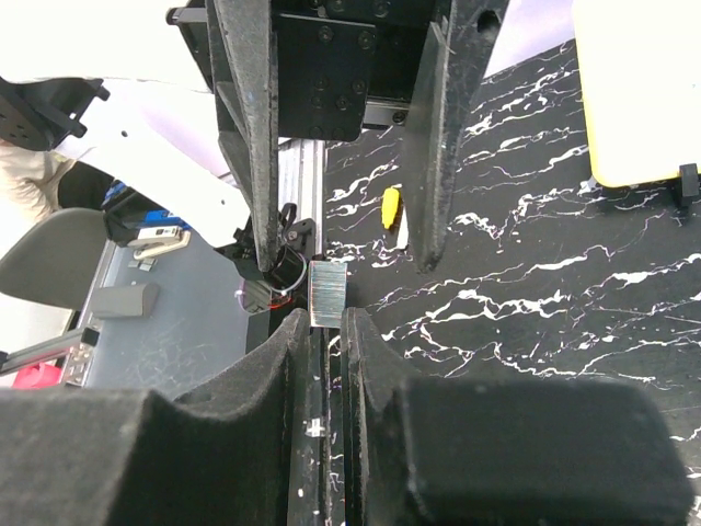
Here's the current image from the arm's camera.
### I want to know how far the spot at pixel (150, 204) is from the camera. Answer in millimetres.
853 millimetres.

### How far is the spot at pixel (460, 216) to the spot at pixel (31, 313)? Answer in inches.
58 inches.

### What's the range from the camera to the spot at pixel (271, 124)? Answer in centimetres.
13 centimetres.

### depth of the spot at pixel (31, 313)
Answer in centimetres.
140 centimetres.

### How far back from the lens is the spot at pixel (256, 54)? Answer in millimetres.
127 millimetres.

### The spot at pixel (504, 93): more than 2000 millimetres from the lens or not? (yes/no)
No.

